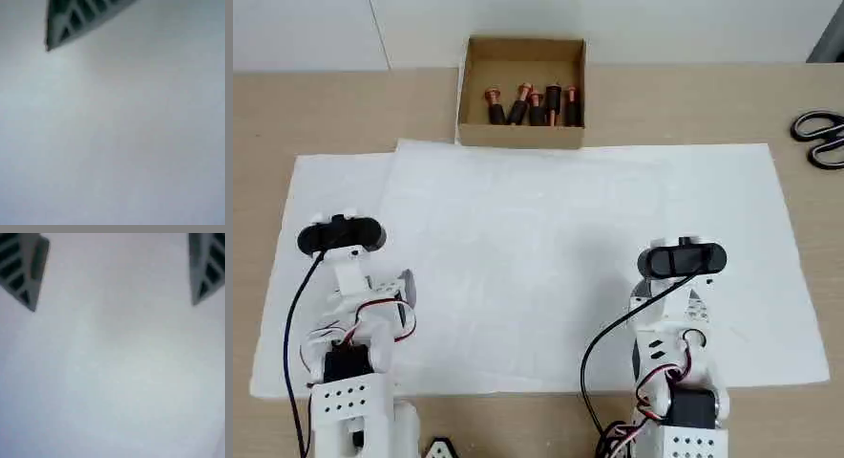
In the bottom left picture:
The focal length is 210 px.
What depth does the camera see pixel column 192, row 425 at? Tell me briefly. Maybe 156 mm.
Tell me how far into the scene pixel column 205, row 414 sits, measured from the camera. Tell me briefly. 157 mm or so.
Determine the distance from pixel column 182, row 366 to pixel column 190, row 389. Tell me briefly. Around 19 mm.
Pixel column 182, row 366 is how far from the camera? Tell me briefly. Estimated at 169 mm.
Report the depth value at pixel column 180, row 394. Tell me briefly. It's about 163 mm away.
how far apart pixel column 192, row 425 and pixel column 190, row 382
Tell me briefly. They're about 31 mm apart.
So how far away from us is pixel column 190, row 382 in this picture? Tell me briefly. 165 mm or so.
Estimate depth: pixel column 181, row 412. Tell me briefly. Somewhere near 159 mm.
